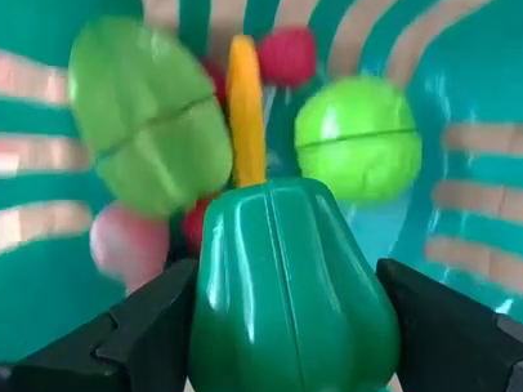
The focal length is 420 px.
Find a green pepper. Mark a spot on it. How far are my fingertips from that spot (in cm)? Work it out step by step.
Where the fingertips would meet: at (295, 282), depth ~ 11.0 cm
Green pepper: at (141, 87), depth ~ 14.2 cm
Ahead = object depth - fingertip depth = 14.2 - 11.0 = 3.2 cm
Right of the fingertips ~ -4.9 cm
Down from the fingertips ~ -6.0 cm
Distance = sqrt(ahead**2 + right**2 + down**2) = sqrt(3.2**2 + (-4.9)**2 + (-6.0)**2) = 8.4 cm
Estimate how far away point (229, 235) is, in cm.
8.9
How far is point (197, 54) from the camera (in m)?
0.172
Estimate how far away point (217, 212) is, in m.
0.094
